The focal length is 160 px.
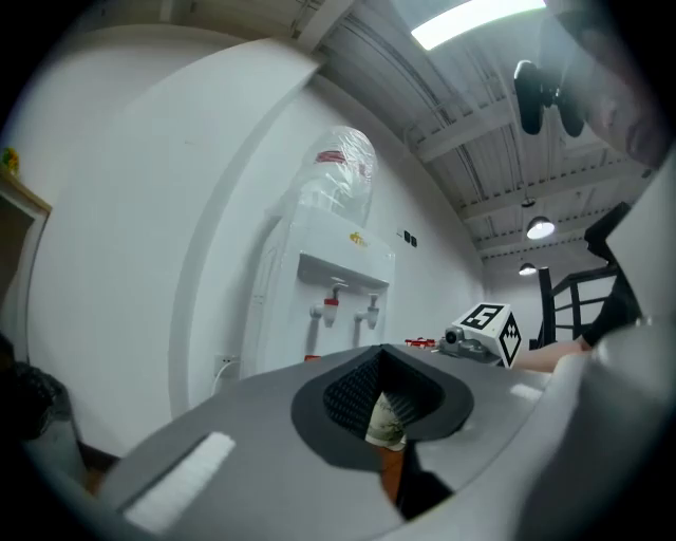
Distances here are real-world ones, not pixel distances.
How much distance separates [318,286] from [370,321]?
13.3cm

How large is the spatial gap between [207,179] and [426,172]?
2.698 meters

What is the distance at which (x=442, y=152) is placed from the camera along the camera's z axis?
5.284ft

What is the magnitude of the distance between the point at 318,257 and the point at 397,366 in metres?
0.226

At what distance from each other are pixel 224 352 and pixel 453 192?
3.744m

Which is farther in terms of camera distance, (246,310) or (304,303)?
(246,310)

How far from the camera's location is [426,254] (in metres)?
1.555

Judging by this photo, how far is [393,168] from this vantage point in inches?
56.86

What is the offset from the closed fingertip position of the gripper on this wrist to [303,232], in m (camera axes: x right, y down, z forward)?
(-0.072, -0.120, 0.162)

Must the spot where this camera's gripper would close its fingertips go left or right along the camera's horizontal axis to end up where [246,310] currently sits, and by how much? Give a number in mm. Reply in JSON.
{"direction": "left", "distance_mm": 380}

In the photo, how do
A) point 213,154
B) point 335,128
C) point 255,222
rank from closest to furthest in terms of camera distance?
point 213,154, point 335,128, point 255,222

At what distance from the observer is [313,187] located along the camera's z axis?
0.388 metres

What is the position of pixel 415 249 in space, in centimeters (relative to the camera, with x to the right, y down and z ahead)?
(71.9, -19.9, 142.3)

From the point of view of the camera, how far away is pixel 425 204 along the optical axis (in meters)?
1.759

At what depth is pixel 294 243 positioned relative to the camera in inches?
10.20

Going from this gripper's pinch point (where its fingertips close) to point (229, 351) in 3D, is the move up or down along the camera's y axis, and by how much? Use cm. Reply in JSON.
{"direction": "down", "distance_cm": 25.8}

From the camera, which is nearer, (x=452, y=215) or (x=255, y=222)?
(x=255, y=222)

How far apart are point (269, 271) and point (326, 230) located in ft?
0.451

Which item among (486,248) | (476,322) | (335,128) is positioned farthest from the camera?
(486,248)

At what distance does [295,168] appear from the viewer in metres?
0.787

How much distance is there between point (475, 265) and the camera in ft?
10.792

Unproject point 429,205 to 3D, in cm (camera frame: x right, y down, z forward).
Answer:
(117.0, -85.7, 184.1)

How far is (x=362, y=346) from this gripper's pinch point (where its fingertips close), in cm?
28.5

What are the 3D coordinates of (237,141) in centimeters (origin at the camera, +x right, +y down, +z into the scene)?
(-33.6, -42.4, 37.8)

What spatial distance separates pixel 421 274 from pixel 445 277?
66.6 centimetres

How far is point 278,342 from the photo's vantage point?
0.223m
